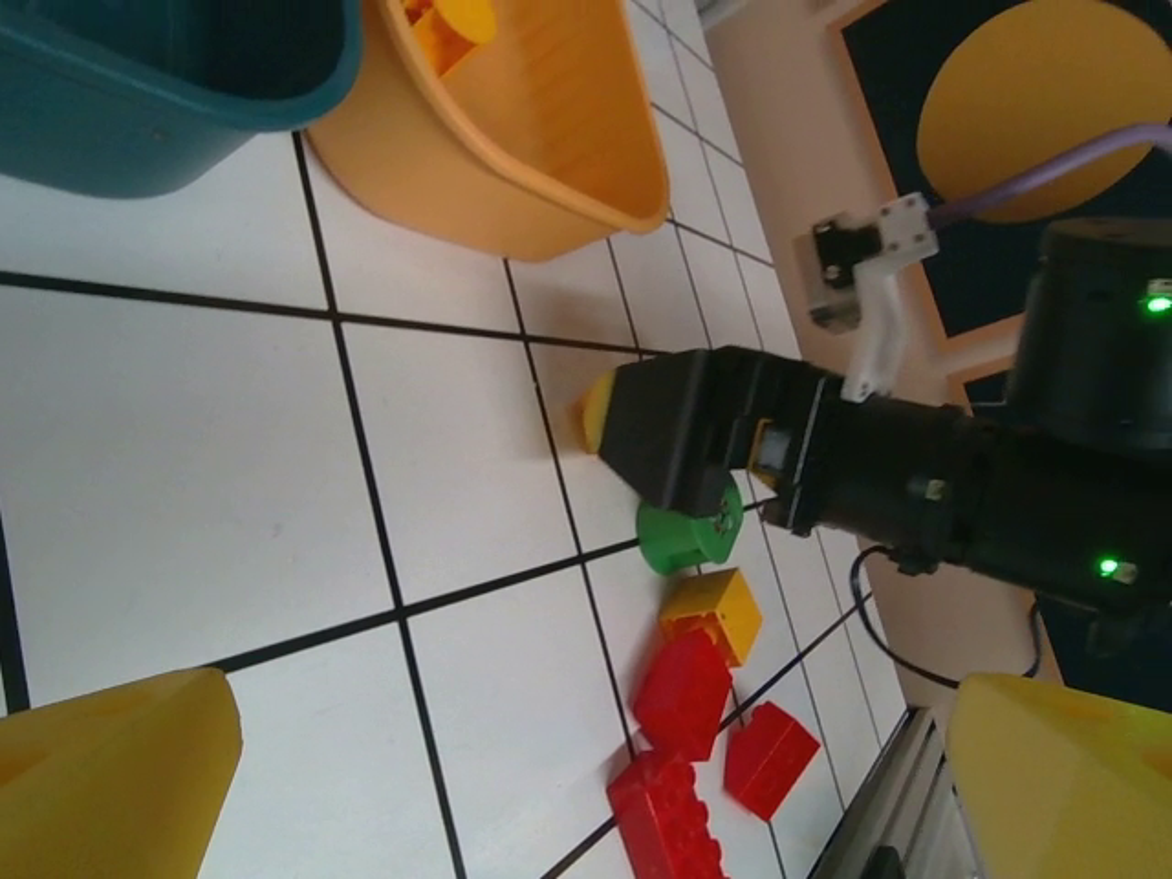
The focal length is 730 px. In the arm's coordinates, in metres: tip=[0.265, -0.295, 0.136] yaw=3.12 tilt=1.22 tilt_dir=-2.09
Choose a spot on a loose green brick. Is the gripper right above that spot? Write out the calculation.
Loose green brick: at (694, 531)
Spot straight below the gripper: (143, 763)
Gap right in the image ≈ 0.200 m
Gap up in the image ≈ 0.112 m
Image right, in the arm's axes = (cos(yaw), sin(yaw)) = (cos(3.12), sin(3.12)) = (-1.000, 0.022)
Image up, in the arm's axes = (-sin(yaw), cos(yaw)) = (-0.022, -1.000)
Move = gap right × image right + gap up × image up = 0.200 × (-1.000, 0.022) + 0.112 × (-0.022, -1.000) = (-0.202, -0.108) m
Target = tip + move = (0.265, -0.295) + (-0.202, -0.108) = (0.063, -0.403) m
Distance to move = √((-0.202)² + (-0.108)²) = 0.229 m
Lined up (within 0.02 m)? 0.229 ≥ 0.02, so no
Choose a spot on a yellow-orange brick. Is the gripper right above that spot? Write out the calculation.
Yellow-orange brick: at (715, 610)
Spot straight below the gripper: (143, 763)
Gap right in the image ≈ 0.213 m
Gap up in the image ≈ 0.079 m
Image right, in the arm's axes = (cos(yaw), sin(yaw)) = (cos(3.12), sin(3.12)) = (-1.000, 0.022)
Image up, in the arm's axes = (-sin(yaw), cos(yaw)) = (-0.022, -1.000)
Move = gap right × image right + gap up × image up = 0.213 × (-1.000, 0.022) + 0.079 × (-0.022, -1.000) = (-0.215, -0.074) m
Target = tip + move = (0.265, -0.295) + (-0.215, -0.074) = (0.050, -0.369) m
Distance to move = √((-0.215)² + (-0.074)²) = 0.227 m
Lined up (within 0.02 m)? 0.227 ≥ 0.02, so no
